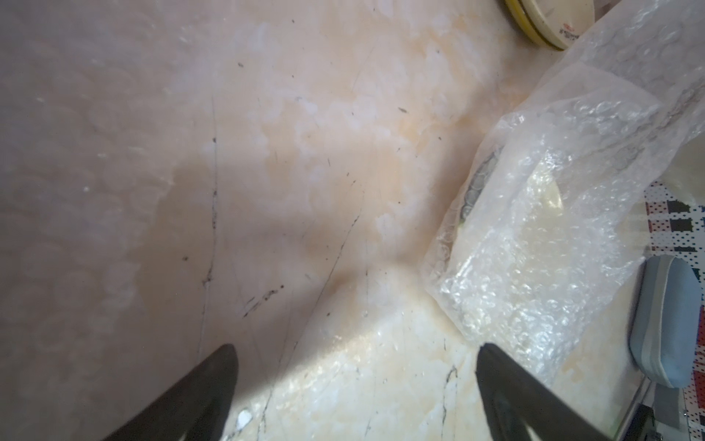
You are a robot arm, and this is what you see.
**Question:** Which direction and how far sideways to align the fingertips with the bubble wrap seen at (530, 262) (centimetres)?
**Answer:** right by 11cm

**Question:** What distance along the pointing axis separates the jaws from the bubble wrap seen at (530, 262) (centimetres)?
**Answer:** 7cm

